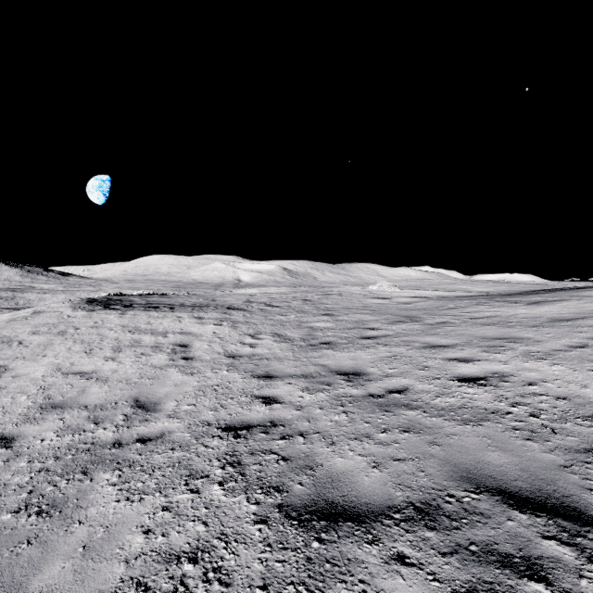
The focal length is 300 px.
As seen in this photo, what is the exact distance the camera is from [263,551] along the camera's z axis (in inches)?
89.5

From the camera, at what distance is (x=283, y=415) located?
479 centimetres

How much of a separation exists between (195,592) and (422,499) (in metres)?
1.91

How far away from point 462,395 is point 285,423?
292 cm

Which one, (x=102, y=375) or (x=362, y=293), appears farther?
(x=362, y=293)

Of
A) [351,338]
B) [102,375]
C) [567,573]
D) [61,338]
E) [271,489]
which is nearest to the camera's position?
[567,573]

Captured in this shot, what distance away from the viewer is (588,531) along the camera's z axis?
217 centimetres

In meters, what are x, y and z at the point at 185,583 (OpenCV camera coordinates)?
(-0.78, 2.03, 2.10)

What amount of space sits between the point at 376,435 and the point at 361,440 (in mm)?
237

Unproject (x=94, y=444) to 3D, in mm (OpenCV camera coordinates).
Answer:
(-3022, 2206, 4426)

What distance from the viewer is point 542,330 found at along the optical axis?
299 inches

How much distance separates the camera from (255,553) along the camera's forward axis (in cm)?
227

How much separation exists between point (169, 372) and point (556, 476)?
23.8 ft

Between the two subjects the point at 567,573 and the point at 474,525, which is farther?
the point at 474,525

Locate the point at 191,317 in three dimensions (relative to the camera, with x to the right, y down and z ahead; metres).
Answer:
(-4.81, 0.95, 13.56)

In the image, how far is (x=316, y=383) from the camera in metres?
6.06

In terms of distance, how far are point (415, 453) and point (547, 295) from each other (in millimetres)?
12786

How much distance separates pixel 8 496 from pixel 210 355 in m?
5.42

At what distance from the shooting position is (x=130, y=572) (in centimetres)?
224

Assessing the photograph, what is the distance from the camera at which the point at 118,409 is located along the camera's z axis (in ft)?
18.2

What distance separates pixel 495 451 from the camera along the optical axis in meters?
3.27

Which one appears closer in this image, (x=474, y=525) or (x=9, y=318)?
(x=474, y=525)

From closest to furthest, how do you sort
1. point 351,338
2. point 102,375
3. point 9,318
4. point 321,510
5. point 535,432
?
point 321,510
point 535,432
point 102,375
point 351,338
point 9,318
